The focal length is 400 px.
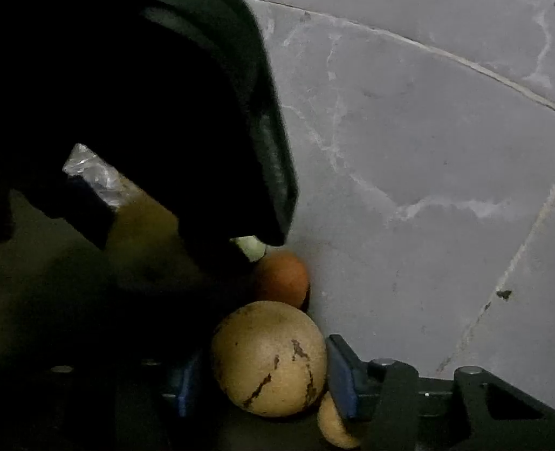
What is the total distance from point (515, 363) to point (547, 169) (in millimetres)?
68

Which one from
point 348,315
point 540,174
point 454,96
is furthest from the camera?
point 348,315

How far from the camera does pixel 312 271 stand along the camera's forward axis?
0.22m

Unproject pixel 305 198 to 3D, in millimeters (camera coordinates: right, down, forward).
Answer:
(16, -15, 225)

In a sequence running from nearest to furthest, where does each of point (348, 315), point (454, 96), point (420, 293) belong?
1. point (454, 96)
2. point (420, 293)
3. point (348, 315)

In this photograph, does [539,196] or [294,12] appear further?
[294,12]

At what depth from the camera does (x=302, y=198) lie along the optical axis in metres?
0.23

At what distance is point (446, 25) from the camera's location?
0.430 feet

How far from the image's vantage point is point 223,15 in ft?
0.23

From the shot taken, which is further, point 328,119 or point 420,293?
point 328,119

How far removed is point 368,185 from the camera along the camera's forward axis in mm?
181

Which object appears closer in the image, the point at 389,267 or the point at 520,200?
the point at 520,200

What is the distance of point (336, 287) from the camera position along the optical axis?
206mm

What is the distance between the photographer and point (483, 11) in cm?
11.6

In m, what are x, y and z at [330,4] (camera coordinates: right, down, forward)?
(0.028, -0.117, 0.188)

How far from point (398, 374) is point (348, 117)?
131 mm

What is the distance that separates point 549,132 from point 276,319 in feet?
0.35

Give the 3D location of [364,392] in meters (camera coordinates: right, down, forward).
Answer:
(0.022, 0.042, 0.094)

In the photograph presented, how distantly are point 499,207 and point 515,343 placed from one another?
48mm

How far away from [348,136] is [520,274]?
4.13 inches

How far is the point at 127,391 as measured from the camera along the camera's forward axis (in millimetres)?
76

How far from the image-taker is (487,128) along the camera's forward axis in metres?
0.12
